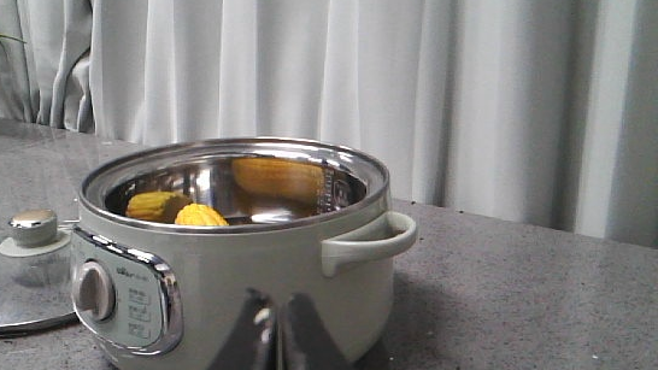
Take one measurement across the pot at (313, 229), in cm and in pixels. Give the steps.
Actual size ≈ 23.0 cm
Edge pixels: (72, 287), (415, 225)
Size in the image = √((415 − 72)² + (287 − 225)²) = 349 px
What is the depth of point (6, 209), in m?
0.77
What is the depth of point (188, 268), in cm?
34.8
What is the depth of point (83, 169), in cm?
94.5
